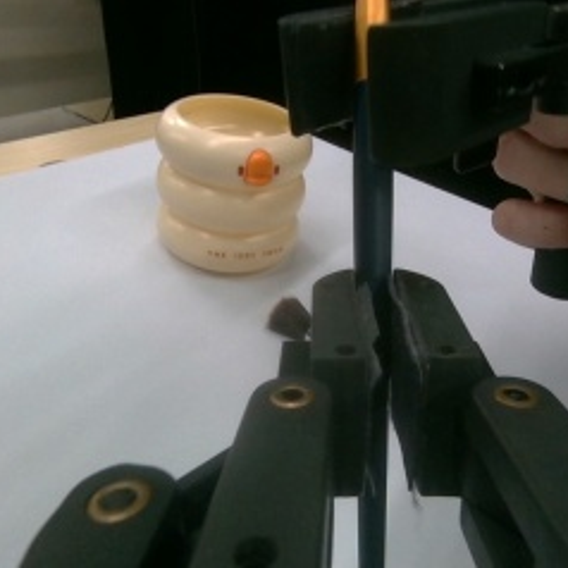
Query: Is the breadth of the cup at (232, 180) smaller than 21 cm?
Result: yes
